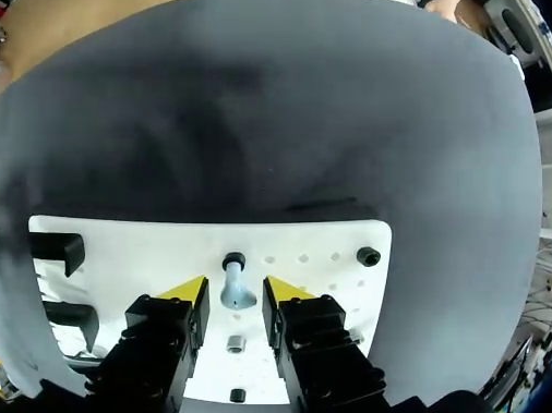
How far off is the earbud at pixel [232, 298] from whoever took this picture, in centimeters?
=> 9.6 cm from the camera.
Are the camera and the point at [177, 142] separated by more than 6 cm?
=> yes
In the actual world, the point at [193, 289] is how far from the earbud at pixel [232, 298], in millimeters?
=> It comes to 18 mm.
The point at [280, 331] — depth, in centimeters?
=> It's about 7.9 cm away.
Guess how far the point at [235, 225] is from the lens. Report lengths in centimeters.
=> Its depth is about 13.1 cm.
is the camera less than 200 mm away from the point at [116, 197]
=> yes
